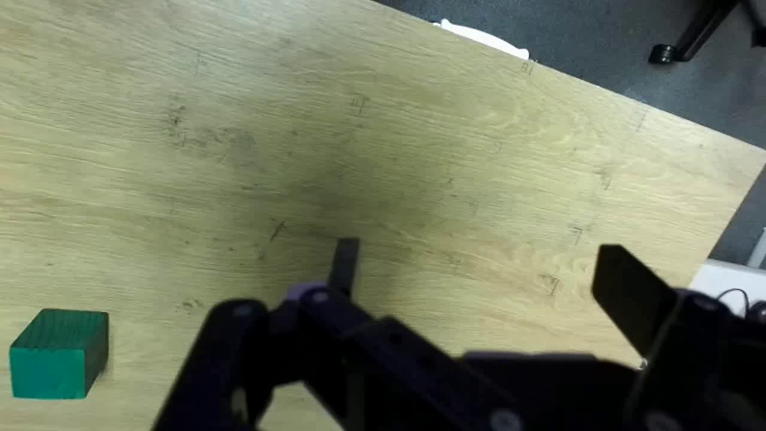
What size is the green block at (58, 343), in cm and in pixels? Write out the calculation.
Actual size ≈ 7.2 cm
Endpoints: (58, 309), (58, 399)
Size in the image = 399 - 309 = 90 px
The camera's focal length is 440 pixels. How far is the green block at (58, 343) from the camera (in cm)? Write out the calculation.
Distance = focal length · actual size / size in the image = 440 · 7.2 / 90 = 35.2 cm
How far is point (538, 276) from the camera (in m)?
0.441
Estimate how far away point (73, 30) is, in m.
0.296
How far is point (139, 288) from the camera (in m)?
0.374
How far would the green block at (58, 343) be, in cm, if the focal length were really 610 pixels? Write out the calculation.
Distance = focal length · actual size / size in the image = 610 · 7.2 / 90 = 48.8 cm
